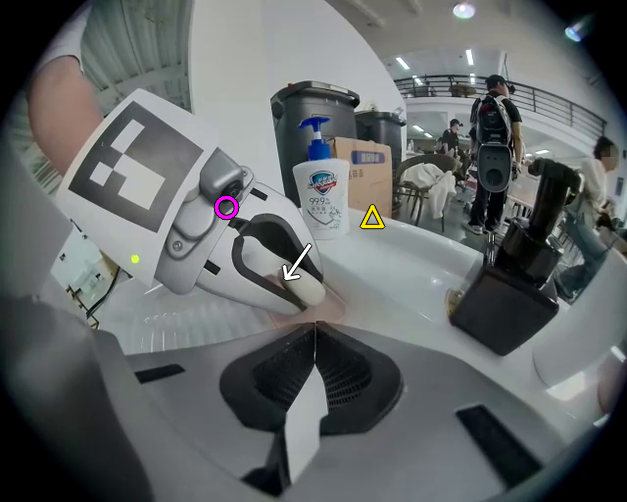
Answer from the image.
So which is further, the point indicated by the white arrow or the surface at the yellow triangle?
Looks like the surface at the yellow triangle.
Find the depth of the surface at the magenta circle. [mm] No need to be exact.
About 93 millimeters from the camera.
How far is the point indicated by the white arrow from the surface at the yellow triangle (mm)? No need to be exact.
About 173 millimeters.
